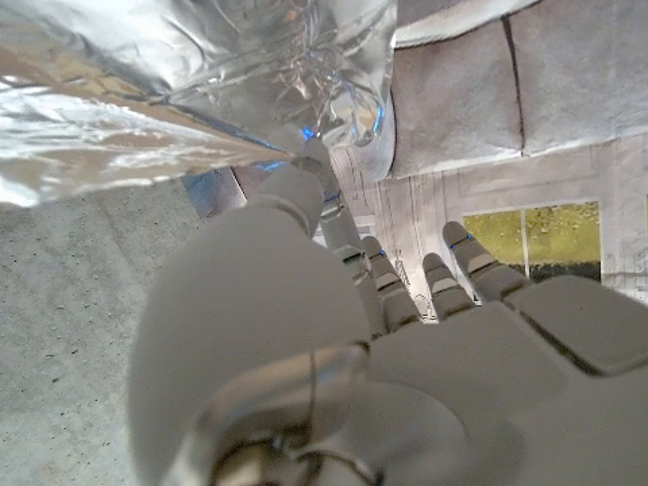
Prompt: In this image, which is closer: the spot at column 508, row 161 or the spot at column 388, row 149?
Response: Should be the spot at column 508, row 161.

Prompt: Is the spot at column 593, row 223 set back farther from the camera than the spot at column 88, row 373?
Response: no

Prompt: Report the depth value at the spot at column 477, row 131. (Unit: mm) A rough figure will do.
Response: The depth is 380 millimeters.

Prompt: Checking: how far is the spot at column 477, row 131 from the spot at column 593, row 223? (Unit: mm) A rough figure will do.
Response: Estimated: 171 millimeters.

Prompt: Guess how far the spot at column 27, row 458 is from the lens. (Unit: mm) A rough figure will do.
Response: Roughly 660 millimeters from the viewpoint.

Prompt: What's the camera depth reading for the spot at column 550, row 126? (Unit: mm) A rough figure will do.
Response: Somewhere near 328 millimeters.

